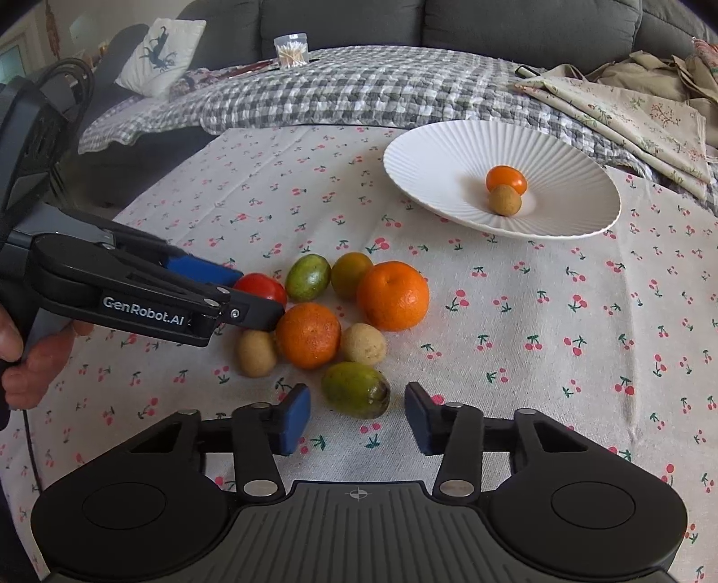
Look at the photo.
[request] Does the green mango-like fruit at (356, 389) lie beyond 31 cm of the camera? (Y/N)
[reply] N
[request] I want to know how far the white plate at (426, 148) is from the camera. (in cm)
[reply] About 30 cm.
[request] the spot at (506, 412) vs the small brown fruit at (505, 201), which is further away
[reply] The small brown fruit at (505, 201) is the more distant one.
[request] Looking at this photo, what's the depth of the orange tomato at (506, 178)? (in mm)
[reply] The depth is 253 mm.
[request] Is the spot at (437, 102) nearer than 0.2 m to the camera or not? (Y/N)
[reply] N
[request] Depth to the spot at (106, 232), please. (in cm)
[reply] About 15 cm.
